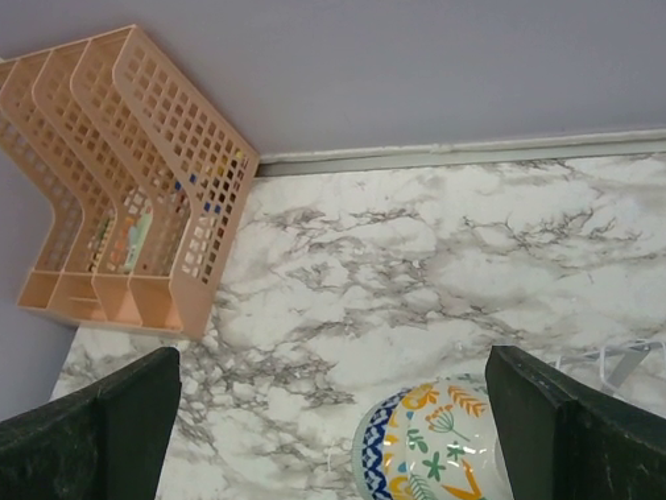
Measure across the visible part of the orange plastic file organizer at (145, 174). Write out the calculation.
True size ≈ 39.8 cm
Opposite edges: (91, 39), (163, 331)
Size in pixels = √((163 − 91)² + (331 − 39)²) = 301 px
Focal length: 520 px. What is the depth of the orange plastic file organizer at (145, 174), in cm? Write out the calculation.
Depth = focal length × true size / size in pixels = 520 × 39.8 / 301 = 68.8 cm
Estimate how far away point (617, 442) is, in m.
0.079
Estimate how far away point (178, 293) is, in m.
0.710
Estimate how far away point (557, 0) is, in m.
0.477
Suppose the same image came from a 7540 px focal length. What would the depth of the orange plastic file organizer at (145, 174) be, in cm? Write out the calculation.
Depth = focal length × true size / size in pixels = 7540 × 39.8 / 301 = 997.0 cm
